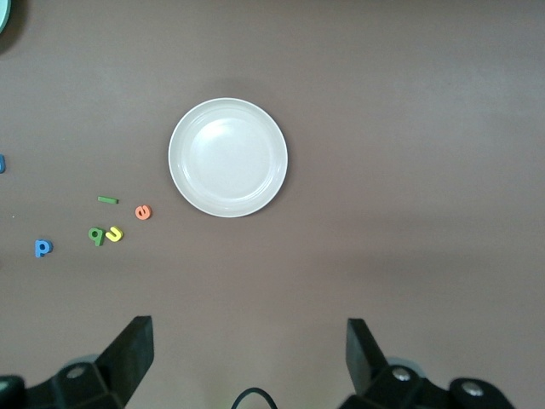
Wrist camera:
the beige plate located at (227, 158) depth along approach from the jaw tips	17 inches
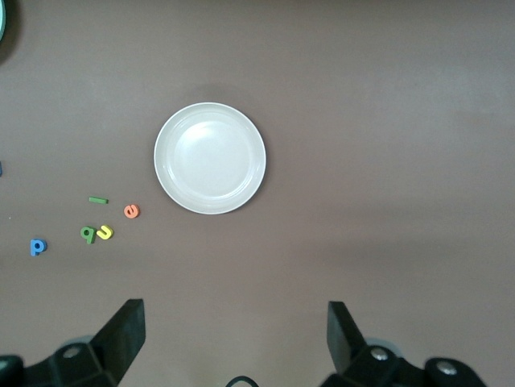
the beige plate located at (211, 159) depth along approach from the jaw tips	17 inches
